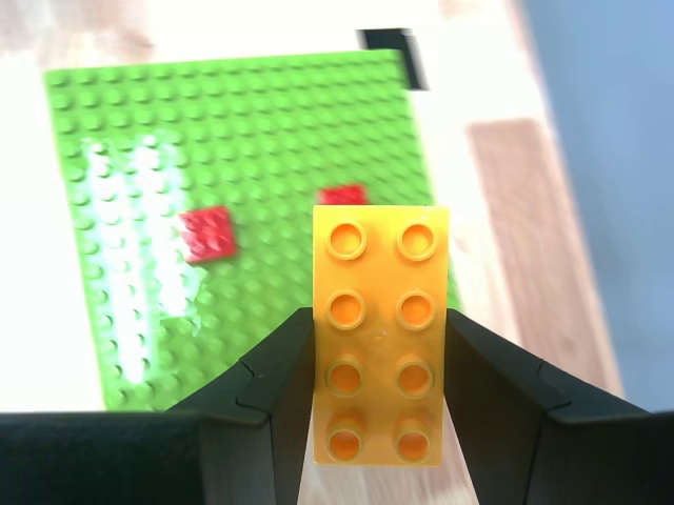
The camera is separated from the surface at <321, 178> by 31.4 cm.
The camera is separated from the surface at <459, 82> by 36.3 cm.
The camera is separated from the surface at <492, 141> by 36.5 cm.
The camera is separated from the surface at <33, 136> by 26.9 cm.
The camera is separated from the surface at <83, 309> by 26.7 cm.
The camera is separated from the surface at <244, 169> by 30.2 cm.
